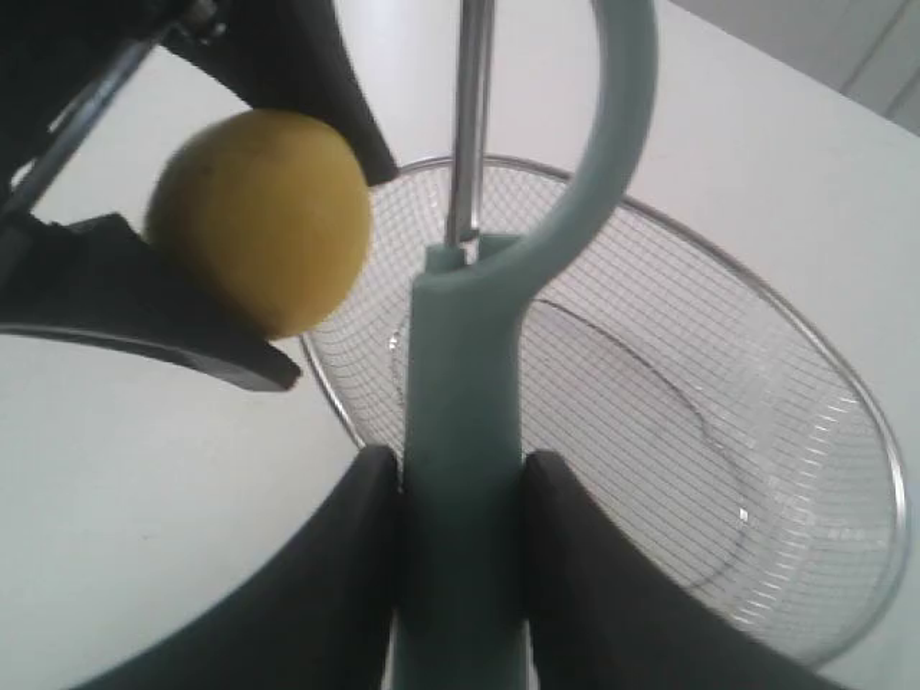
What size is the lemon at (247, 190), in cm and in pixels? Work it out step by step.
Physical span ≈ 5.2 cm
Endpoints: (188, 142), (356, 278)
Apparent span = sqrt((356 - 188)^2 + (278 - 142)^2) = 216 px
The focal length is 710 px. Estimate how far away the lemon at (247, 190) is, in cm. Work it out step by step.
Distance from the camera = focal length * physical span / apparent span = 710 * 5.2 / 216 = 17.1 cm
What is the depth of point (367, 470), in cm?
10.7
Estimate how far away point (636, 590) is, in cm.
7.6
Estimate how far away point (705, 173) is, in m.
0.521
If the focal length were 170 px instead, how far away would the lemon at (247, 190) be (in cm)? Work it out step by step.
Distance from the camera = focal length * physical span / apparent span = 170 * 5.2 / 216 = 4.1 cm
